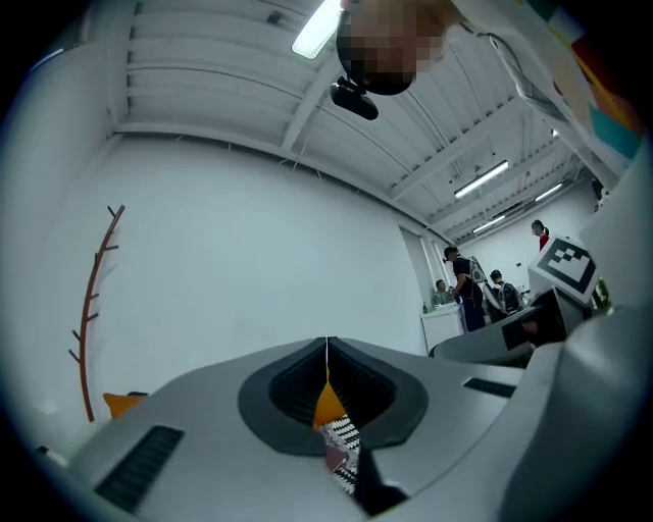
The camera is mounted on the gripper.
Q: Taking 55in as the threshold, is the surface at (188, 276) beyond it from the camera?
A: no
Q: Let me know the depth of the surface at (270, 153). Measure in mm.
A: 1495mm
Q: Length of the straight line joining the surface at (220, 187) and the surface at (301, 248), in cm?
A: 84.8cm
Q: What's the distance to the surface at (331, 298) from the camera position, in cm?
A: 125.4cm
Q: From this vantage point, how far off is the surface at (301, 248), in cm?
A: 127.2cm
